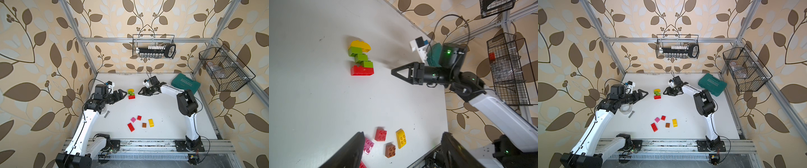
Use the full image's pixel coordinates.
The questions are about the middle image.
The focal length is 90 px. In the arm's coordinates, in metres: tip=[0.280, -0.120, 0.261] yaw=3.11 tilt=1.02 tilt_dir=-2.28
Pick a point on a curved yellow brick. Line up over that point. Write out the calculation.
Curved yellow brick: at (361, 45)
Going straight down, the gripper lands at: (340, 120)
Error right in the picture: about 0.020 m
Error up in the picture: about 0.217 m
Picture right, in the arm's axes = (cos(yaw), sin(yaw)) = (cos(3.11), sin(3.11)) = (-1.000, 0.032)
Picture up, in the arm's axes = (-sin(yaw), cos(yaw)) = (-0.032, -1.000)
Move = error right * picture right + error up * picture up = 0.020 * (-1.000, 0.032) + 0.217 * (-0.032, -1.000) = (-0.027, -0.216) m
Goal = tip + move = (0.280, -0.120) + (-0.027, -0.216) = (0.253, -0.336) m
Length of the move = sqrt((-0.027)^2 + (-0.216)^2) = 0.218 m
Already lined up (within 0.02 m)? 0.218 >= 0.02, so no
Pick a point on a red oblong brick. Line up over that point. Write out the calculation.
Red oblong brick: at (362, 71)
Going straight down, the gripper lands at: (340, 120)
Error right in the picture: about 0.032 m
Error up in the picture: about 0.136 m
Picture right, in the arm's axes = (cos(yaw), sin(yaw)) = (cos(3.11), sin(3.11)) = (-1.000, 0.032)
Picture up, in the arm's axes = (-sin(yaw), cos(yaw)) = (-0.032, -1.000)
Move = error right * picture right + error up * picture up = 0.032 * (-1.000, 0.032) + 0.136 * (-0.032, -1.000) = (-0.036, -0.135) m
Goal = tip + move = (0.280, -0.120) + (-0.036, -0.135) = (0.244, -0.255) m
Length of the move = sqrt((-0.036)^2 + (-0.135)^2) = 0.140 m
Already lined up (within 0.02 m)? 0.140 >= 0.02, so no
